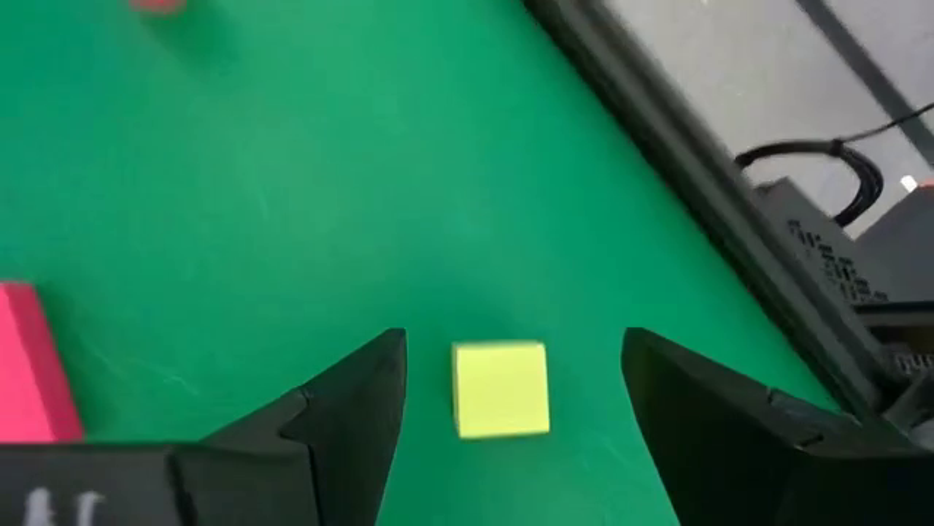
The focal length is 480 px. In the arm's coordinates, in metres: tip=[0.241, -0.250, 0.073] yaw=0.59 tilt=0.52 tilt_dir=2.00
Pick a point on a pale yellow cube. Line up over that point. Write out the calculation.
Pale yellow cube: pixel (501, 371)
Where the gripper would land: (490, 344)
Offset right in the image ≈ 0.004 m
Offset up in the image ≈ -0.009 m
Image right, in the arm's axes = (cos(yaw), sin(yaw)) = (cos(0.59), sin(0.59)) = (0.831, 0.556)
Image up, in the arm's axes = (-sin(yaw), cos(yaw)) = (-0.556, 0.831)
Move = offset right * image right + offset up * image up = 0.004 * (0.831, 0.556) + (-0.009) * (-0.556, 0.831) = (0.008, -0.005) m
New position = tip + move = (0.241, -0.250) + (0.008, -0.005) = (0.249, -0.255) m
Distance to move = sqrt(0.008^2 + (-0.005)^2) = 0.009 m
Lined up before the move (within 0.02 m)? 0.009 < 0.02, so yes
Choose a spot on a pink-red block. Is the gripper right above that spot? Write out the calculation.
Pink-red block: pixel (37, 406)
Where the gripper would land: (490, 344)
Offset right in the image ≈ -0.150 m
Offset up in the image ≈ -0.021 m
Image right, in the arm's axes = (cos(yaw), sin(yaw)) = (cos(0.59), sin(0.59)) = (0.831, 0.556)
Image up, in the arm's axes = (-sin(yaw), cos(yaw)) = (-0.556, 0.831)
Move = offset right * image right + offset up * image up = -0.150 * (0.831, 0.556) + (-0.021) * (-0.556, 0.831) = (-0.113, -0.101) m
New position = tip + move = (0.241, -0.250) + (-0.113, -0.101) = (0.128, -0.351) m
Distance to move = sqrt((-0.113)^2 + (-0.101)^2) = 0.152 m
Lined up (within 0.02 m)? 0.152 >= 0.02, so no
